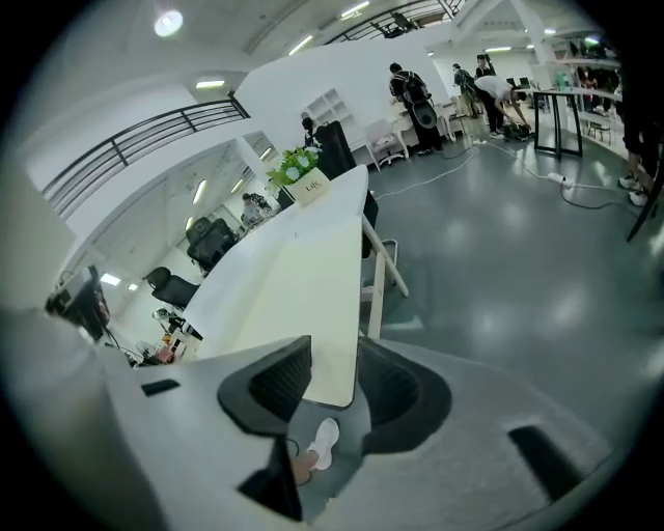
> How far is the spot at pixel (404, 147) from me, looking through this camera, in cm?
244.3cm.
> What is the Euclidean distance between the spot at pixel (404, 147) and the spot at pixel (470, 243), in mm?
2611mm.
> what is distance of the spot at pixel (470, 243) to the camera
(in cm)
85.5cm.
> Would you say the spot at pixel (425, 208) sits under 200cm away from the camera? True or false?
True.
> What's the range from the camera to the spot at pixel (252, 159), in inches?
114.7in.
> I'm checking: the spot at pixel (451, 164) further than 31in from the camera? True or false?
True.
